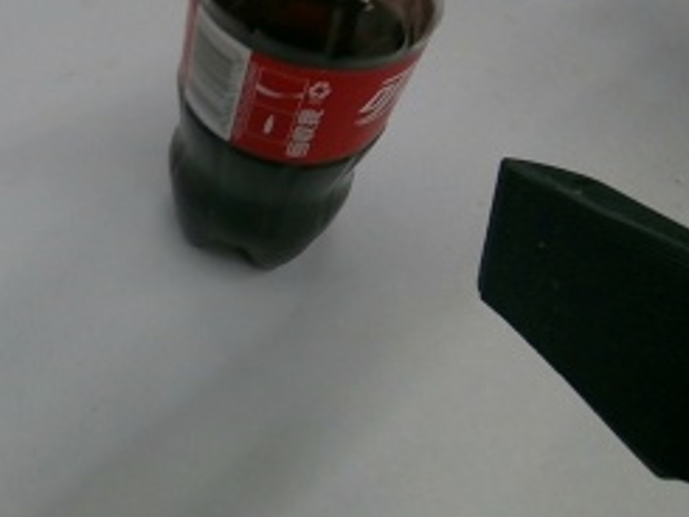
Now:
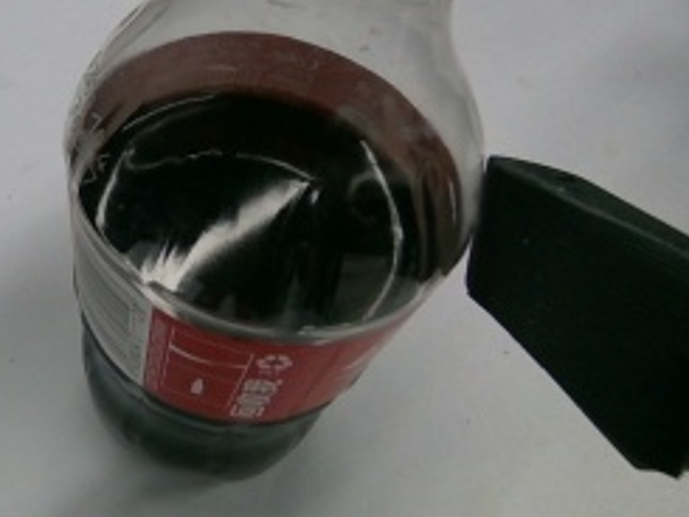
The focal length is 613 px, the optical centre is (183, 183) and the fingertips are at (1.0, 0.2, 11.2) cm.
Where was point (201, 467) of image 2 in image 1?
[256, 233]
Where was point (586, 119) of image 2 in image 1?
[559, 47]
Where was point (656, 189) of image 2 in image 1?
[612, 101]
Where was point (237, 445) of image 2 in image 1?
[288, 196]
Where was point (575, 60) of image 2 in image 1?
[554, 3]
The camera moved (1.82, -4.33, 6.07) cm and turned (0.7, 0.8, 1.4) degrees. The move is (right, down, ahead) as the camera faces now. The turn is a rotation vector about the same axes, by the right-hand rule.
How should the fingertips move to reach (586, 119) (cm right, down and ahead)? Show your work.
In image 1: (559, 47)
Lens distortion: small
Without the rotation = (559, 47) rotated by (-0.7, -0.8, -1.4) degrees = (543, 47)
Shift in y = 47 - 119 = -72 px
Pixels from centre = 47 - 183 = -136 px
Depth = (focal length * move down - pixels from centre * move ahead) / shift = (613 * (-4.33) - (-136) * 6.07) / (-72) = (-2654.29 - (-825.52)) / (-72) = -1828.77 / (-72) = 25.4 cm
Right of the camera ≈ 16.9 cm
Down from the camera ≈ -2.7 cm
Offset = (right, down, depth) - fingertips = (16.9, -2.7, 25.4) - (1.0, 0.2, 11.2) = (15.9, -2.9, 14.2) cm
Between the fingers? no
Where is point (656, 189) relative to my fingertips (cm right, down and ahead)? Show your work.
In image 1: (612, 101)
Lens distortion: small
Without the rotation = (612, 101) rotated by (-0.7, -0.8, -1.4) degrees = (597, 99)
Shift in y = 99 - 189 = -90 px
Pixels from centre = 99 - 183 = -84 px
Depth = (focal length * move down - pixels from centre * move ahead) / shift = (613 * (-4.33) - (-84) * 6.07) / (-90) = (-2654.29 - (-509.88)) / (-90) = -2144.41 / (-90) = 23.8 cm
Right of the camera ≈ 18.6 cm
Down from the camera ≈ 0.3 cm
Offset = (right, down, depth) - fingertips = (18.6, 0.3, 23.8) - (1.0, 0.2, 11.2) = (17.6, 0.1, 12.6) cm
Between the fingers? no
